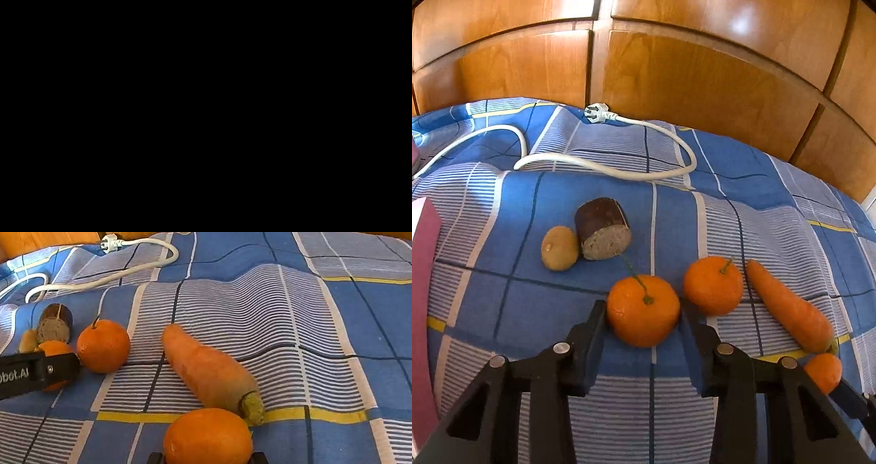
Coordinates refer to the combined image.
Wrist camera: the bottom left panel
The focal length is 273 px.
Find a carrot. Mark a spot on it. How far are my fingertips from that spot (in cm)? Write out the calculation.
Where the fingertips would meet: pixel (208, 462), depth ≈ 12.9 cm
Carrot: pixel (212, 374), depth ≈ 13.8 cm
Ahead = object depth - fingertip depth = 13.8 - 12.9 = 0.9 cm
Right of the fingertips ≈ 0.2 cm
Down from the fingertips ≈ -4.3 cm
Total distance = sqrt(ahead^2 + right^2 + down^2) = sqrt(0.9^2 + 0.2^2 + (-4.3)^2) = 4.4 cm
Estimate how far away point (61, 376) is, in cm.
16.1
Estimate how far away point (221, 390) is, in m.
0.13
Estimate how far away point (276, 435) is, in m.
0.13
